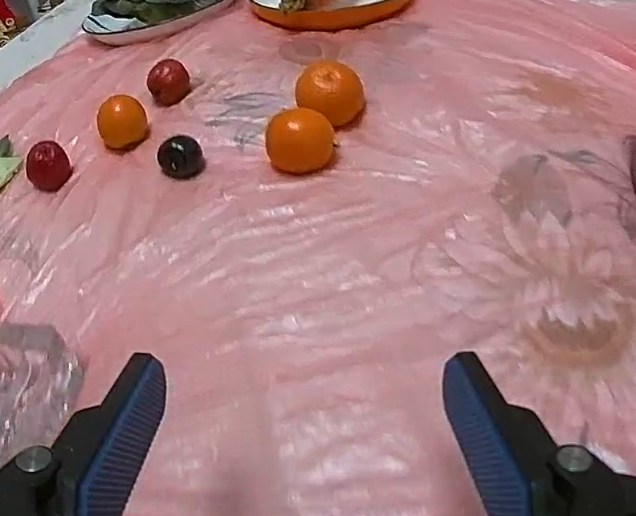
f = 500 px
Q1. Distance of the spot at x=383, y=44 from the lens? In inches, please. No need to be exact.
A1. 15 inches

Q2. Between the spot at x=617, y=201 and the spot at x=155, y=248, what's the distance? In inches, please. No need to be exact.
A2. 10 inches

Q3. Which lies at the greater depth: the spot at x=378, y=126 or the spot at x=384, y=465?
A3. the spot at x=378, y=126

